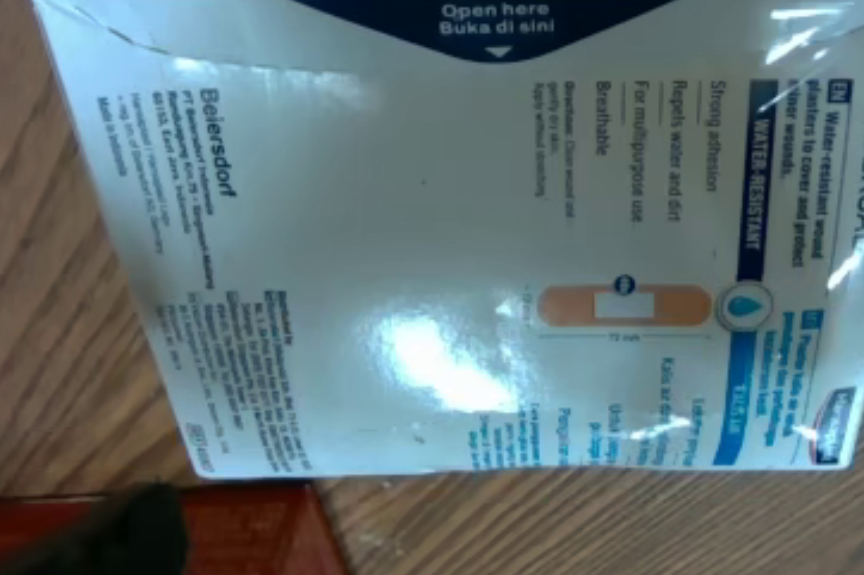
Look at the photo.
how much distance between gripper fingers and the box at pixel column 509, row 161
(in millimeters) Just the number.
46
